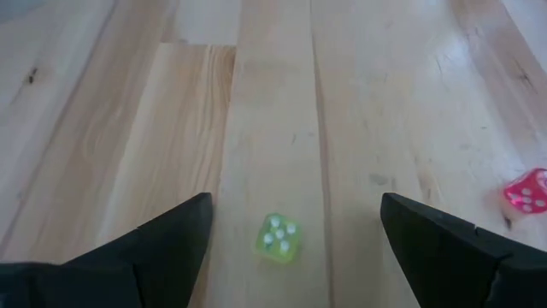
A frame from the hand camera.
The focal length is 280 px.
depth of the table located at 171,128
12.9 centimeters.
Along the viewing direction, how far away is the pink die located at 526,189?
11.1 centimeters.
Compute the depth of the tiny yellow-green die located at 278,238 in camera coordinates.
10.0 centimeters.
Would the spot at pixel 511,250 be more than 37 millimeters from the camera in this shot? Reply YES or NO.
YES.
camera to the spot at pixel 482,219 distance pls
11.4 centimeters.
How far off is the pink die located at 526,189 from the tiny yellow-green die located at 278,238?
10.3 centimeters.
